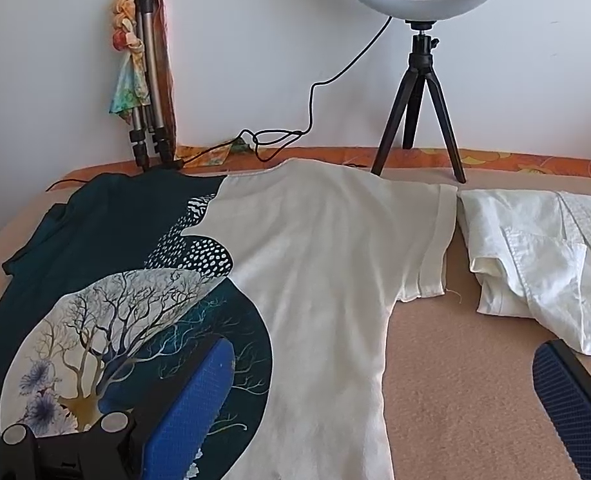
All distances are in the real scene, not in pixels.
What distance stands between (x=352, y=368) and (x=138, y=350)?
187 millimetres

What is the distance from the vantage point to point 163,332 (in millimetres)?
337

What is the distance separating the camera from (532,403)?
0.230 meters

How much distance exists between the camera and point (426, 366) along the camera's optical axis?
0.911 feet

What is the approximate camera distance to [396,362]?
28.7 cm

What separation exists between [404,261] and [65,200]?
0.602 meters

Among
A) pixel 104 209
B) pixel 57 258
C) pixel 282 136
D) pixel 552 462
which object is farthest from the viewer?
pixel 282 136

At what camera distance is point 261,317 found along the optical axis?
340 mm

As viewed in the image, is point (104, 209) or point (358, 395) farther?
point (104, 209)

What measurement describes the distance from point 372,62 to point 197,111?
30.8 cm

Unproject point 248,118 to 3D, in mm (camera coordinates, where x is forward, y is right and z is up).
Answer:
(649, -85, 202)

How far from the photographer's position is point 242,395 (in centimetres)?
27.7

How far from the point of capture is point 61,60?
24.98 inches

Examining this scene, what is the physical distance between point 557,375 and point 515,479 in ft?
0.565

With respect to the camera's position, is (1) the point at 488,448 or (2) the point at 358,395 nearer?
(1) the point at 488,448

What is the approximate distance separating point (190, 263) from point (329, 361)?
7.85 inches

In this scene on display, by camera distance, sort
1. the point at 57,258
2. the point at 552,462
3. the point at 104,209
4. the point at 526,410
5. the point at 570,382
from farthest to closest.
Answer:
the point at 104,209 → the point at 57,258 → the point at 526,410 → the point at 552,462 → the point at 570,382

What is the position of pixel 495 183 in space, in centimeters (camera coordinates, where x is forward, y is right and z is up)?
(49.6, 27.5, 7.9)

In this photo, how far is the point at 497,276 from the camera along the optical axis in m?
0.301

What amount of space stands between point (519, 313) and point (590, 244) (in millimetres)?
126

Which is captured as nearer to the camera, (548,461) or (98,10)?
(548,461)

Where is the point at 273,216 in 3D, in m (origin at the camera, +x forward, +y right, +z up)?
(0.475, -0.026, 0.028)

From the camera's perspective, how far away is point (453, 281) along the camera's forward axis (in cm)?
34.8
